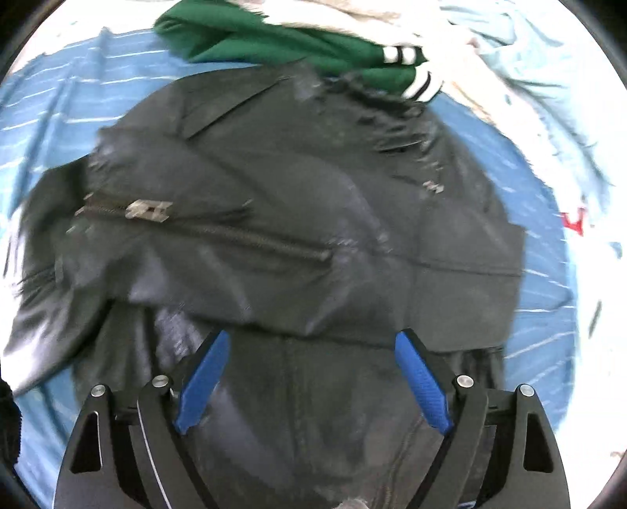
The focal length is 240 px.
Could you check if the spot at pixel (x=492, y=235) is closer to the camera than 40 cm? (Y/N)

Y

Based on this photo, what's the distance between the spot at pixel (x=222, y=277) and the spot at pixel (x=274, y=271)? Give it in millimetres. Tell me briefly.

distance from the spot at pixel (x=222, y=277) to the spot at pixel (x=274, y=271) is roughly 39 mm

